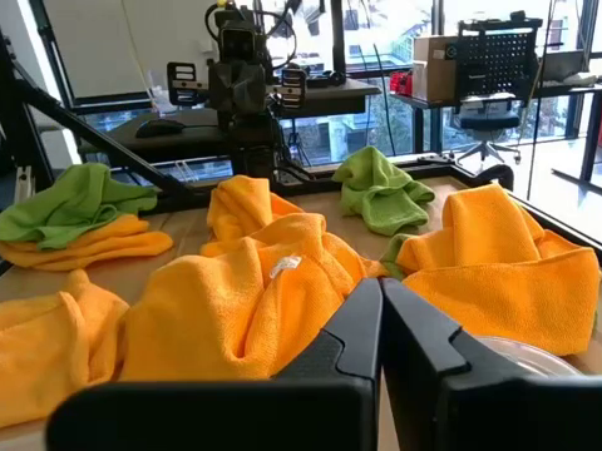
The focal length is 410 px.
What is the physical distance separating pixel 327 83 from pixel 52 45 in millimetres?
2691

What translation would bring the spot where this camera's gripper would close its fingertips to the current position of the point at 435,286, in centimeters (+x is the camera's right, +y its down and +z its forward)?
(10.2, 3.7, 25.7)

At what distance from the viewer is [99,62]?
121.68 inches

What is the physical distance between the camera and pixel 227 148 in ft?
2.553

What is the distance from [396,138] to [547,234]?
116.66 inches

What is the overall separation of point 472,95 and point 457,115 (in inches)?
44.82

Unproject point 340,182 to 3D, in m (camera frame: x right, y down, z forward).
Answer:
(0.074, -0.079, 0.741)

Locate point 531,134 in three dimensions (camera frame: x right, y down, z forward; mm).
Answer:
(2184, -865, 3645)

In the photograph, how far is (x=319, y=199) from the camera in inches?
29.06

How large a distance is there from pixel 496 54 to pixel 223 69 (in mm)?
2173

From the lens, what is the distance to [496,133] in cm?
345.5

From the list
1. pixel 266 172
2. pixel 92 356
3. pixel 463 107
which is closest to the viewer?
pixel 92 356

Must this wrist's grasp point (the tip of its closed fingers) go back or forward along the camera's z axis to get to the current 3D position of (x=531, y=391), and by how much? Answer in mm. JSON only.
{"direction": "back", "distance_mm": 73}

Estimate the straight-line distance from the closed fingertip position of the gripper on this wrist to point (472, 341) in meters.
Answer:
0.040

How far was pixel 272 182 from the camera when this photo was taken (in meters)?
0.755

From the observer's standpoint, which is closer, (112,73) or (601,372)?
(601,372)

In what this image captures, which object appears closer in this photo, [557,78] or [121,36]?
[557,78]

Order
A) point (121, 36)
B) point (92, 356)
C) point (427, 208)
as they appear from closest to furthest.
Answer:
1. point (92, 356)
2. point (427, 208)
3. point (121, 36)

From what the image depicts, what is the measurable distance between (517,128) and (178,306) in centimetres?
377.3

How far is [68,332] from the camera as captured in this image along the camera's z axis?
0.394 metres

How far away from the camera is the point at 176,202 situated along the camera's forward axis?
755 mm

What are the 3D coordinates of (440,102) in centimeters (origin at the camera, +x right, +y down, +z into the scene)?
(84.7, -74.8, 238.6)

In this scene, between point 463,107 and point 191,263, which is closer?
point 191,263

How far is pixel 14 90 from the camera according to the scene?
65.5 centimetres

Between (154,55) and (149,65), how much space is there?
3.27 inches

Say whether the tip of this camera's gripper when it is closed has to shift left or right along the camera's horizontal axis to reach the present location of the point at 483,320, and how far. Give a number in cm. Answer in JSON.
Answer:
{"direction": "right", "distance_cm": 13.3}

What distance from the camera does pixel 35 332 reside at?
403 millimetres
